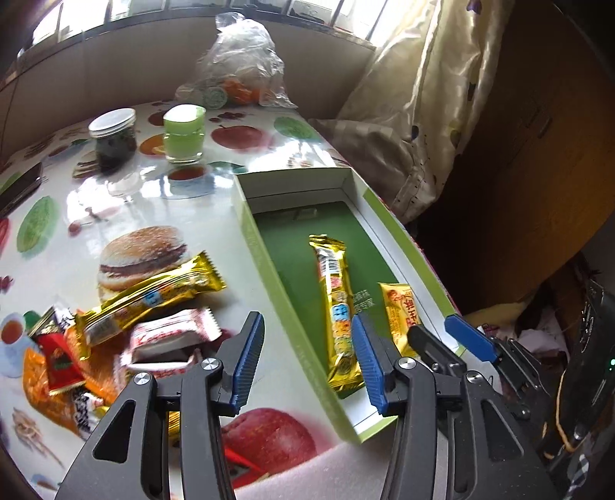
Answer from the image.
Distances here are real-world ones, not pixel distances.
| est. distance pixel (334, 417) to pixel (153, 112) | 0.531 meters |
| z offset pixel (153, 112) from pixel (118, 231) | 0.139 meters |
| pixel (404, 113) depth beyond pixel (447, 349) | 0.407 meters |
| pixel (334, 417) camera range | 0.141 meters |
